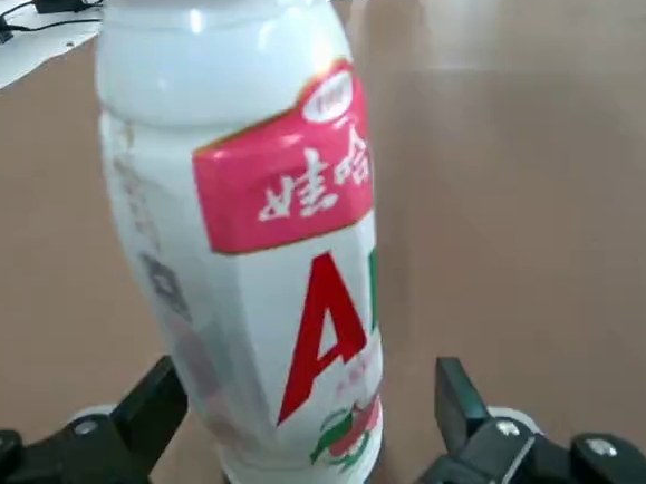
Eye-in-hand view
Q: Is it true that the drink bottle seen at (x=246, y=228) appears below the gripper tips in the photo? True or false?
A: False.
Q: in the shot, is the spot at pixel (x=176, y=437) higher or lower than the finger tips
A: Lower.
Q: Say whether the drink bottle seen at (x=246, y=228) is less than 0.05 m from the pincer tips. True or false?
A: False.
